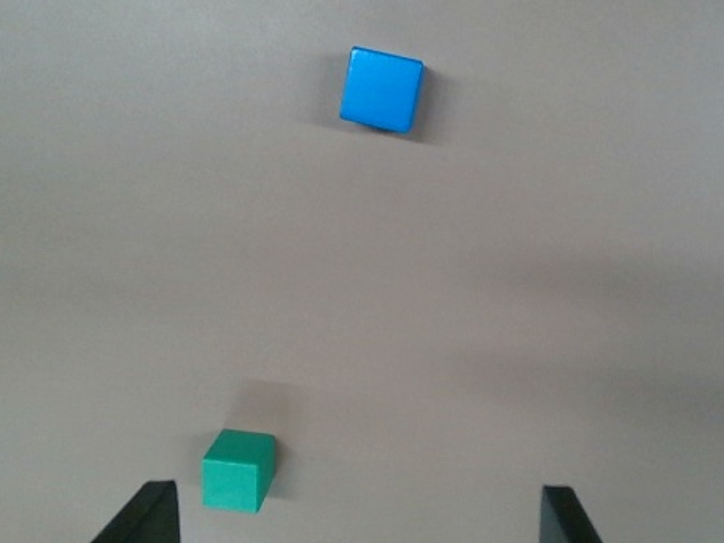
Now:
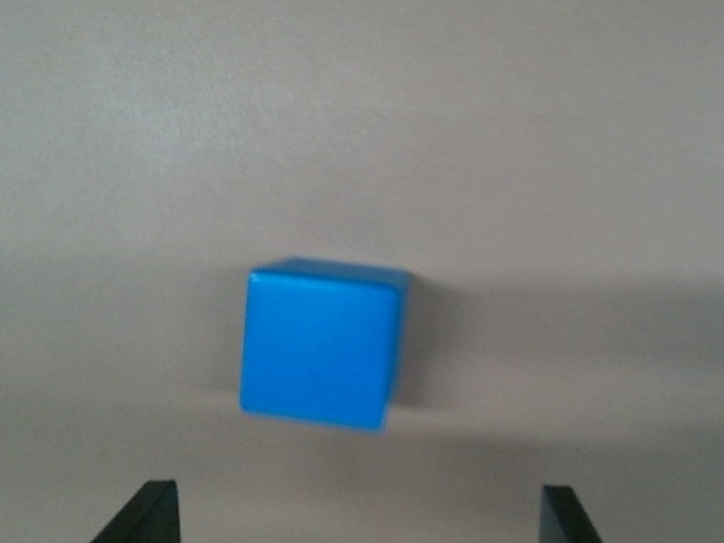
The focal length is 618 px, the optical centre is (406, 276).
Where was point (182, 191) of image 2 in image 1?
[308, 11]
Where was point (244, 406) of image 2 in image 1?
[344, 117]
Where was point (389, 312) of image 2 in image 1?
[419, 76]
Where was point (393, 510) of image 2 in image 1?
[405, 200]
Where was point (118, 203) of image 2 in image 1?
[271, 14]
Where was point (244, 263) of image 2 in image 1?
[338, 55]
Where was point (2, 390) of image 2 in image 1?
[193, 117]
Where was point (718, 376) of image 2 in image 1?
[581, 140]
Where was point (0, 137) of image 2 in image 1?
out of view
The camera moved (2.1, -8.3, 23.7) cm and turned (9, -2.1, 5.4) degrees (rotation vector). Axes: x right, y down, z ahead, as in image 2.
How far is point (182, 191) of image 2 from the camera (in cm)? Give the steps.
In image 1: (308, 11)
Lens distortion: small
Corrected for the turn = (308, 11) rotated by (-9, 2.1, -5.4) degrees = (317, 129)
Parallax in x = 317 - 182 = 135 px
Pixels from centre = 317 - 406 = -89 px
Depth = (focal length * move right - pixels from centre * move ahead) / parallax = (618 * 2.1 - (-89) * 23.7) / 135 = (1297.8 - (-2109.3)) / 135 = 3407.1 / 135 = 25.2 cm
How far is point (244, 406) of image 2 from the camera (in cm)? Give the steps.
In image 1: (344, 117)
Lens distortion: small
Corrected for the turn = (344, 117) rotated by (-9, 2.1, -5.4) degrees = (358, 223)
Parallax in y = 223 - 406 = -183 px
Pixels from centre = 223 - 276 = -53 px
Depth = (focal length * move down - pixels from centre * move ahead) / parallax = (618 * (-8.3) - (-53) * 23.7) / (-183) = (-5129.4 - (-1256.1)) / (-183) = -3873.3 / (-183) = 21.2 cm
